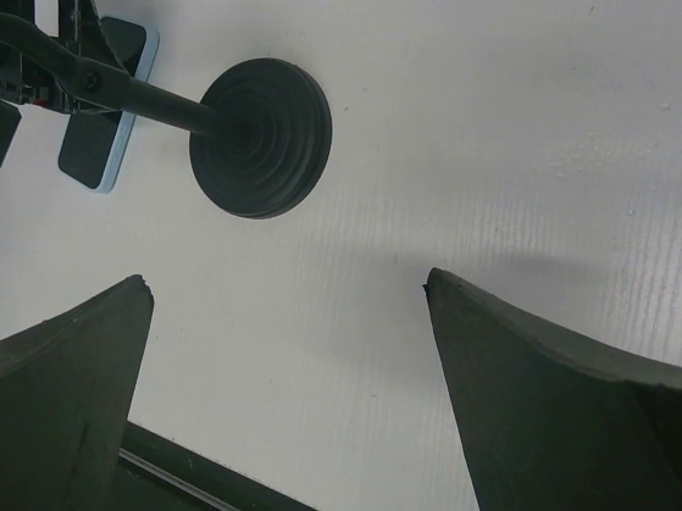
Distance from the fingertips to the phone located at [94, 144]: 333 millimetres.
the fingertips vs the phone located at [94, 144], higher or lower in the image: Lower.
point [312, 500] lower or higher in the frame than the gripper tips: Lower.
